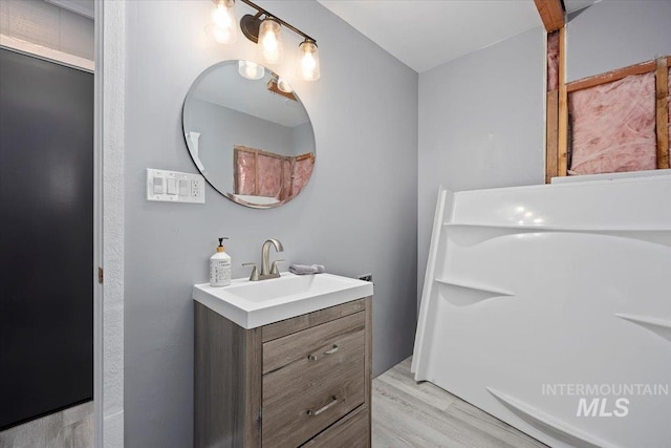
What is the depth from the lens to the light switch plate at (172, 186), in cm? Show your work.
Opposite edges: (145, 184), (205, 187)
Physical size across the view ≈ 25.2 cm
Apparent size = √((205 − 145)² + (187 − 184)²) = 60 px
Focal length ≈ 280 px
Distance = focal length × physical size ÷ apparent size = 280 × 25.2 ÷ 60 = 117.6 cm
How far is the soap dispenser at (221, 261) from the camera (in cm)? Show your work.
Opposite edges: (220, 237), (220, 286)
Physical size across the view ≈ 22.1 cm
Apparent size = 286 − 237 = 49 px
Distance = focal length × physical size ÷ apparent size = 280 × 22.1 ÷ 49 = 126.3 cm
